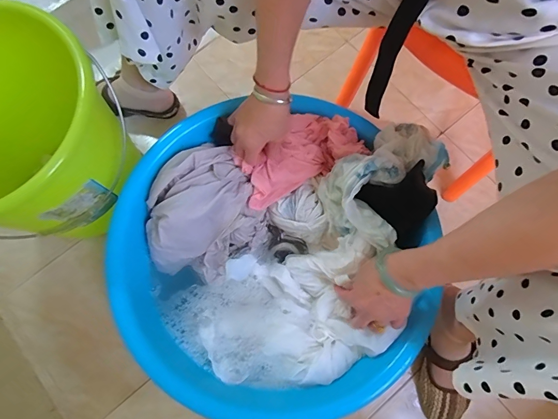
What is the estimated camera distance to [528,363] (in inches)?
14.93

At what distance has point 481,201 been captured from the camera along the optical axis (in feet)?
2.309

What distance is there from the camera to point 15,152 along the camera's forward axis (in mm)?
585

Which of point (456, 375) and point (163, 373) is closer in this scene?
point (456, 375)

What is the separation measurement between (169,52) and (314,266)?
405 mm

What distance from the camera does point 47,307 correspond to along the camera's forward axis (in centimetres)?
67.0

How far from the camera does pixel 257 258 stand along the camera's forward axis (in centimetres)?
58.8

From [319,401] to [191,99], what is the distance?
64.5 cm

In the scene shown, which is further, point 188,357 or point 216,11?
point 188,357

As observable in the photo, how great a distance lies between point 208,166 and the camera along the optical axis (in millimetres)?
559

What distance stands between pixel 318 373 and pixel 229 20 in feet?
1.716

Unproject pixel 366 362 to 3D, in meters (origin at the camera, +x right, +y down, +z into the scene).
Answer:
(0.132, 0.229, 0.528)

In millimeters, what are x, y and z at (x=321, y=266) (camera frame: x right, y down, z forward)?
(66, 88, 546)

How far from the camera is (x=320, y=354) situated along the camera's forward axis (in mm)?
531

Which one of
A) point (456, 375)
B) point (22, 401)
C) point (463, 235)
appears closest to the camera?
point (463, 235)

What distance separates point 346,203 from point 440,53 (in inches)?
9.80

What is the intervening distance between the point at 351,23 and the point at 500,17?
0.216 meters

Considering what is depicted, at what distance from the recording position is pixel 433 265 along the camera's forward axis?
0.372 metres

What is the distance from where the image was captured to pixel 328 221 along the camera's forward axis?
56.3 cm

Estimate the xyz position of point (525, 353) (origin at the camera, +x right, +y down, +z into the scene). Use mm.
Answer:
(276, 162, 397)

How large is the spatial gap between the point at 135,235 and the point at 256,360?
0.914 feet

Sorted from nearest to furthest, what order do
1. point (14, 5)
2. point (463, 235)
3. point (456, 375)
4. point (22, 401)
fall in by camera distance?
point (463, 235)
point (456, 375)
point (14, 5)
point (22, 401)

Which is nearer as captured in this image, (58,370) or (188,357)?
(188,357)
